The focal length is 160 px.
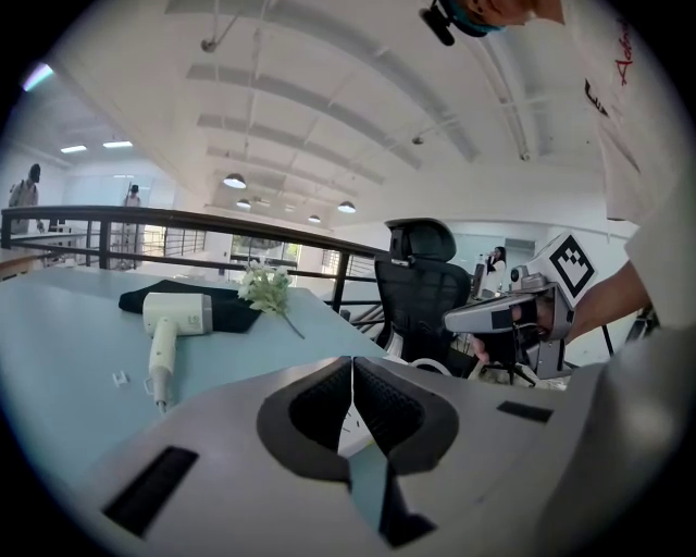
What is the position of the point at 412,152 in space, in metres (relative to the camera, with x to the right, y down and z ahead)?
(1.503, -3.081, 3.410)

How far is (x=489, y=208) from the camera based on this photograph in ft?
8.758

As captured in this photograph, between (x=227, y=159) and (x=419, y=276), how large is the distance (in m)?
6.389

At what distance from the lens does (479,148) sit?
8.020 feet

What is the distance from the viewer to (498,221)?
2593 millimetres

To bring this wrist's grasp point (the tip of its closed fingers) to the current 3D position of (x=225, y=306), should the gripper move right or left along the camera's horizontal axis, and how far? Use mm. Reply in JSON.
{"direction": "left", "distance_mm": 297}

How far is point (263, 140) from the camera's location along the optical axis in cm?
330.5

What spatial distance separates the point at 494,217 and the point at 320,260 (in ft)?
18.984

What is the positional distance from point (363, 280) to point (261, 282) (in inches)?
33.02

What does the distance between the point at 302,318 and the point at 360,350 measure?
18.2cm

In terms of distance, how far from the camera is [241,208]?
5439mm

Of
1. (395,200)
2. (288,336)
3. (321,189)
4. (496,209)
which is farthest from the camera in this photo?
(321,189)

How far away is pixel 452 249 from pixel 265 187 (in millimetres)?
6774

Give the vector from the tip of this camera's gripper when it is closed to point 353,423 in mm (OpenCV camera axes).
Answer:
(-7, 86, 14)

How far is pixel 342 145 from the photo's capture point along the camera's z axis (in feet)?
11.987

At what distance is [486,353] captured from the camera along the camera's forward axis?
6.57 inches

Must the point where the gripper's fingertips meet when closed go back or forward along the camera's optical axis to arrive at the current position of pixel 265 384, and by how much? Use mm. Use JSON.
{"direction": "back", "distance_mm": 45}

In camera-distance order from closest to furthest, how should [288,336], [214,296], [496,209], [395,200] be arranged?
[288,336] < [214,296] < [496,209] < [395,200]

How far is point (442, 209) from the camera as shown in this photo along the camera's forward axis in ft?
11.781

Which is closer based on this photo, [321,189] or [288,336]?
[288,336]

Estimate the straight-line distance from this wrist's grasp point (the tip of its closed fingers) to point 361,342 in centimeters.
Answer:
26.6

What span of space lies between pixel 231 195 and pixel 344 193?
4.347 m

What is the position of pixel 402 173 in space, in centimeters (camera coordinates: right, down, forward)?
(151.8, -309.1, 437.5)

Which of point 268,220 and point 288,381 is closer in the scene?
point 288,381

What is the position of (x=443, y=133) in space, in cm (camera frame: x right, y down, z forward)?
(168.4, -265.7, 224.5)

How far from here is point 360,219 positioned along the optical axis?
6.087m

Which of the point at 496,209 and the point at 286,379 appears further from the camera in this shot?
the point at 496,209
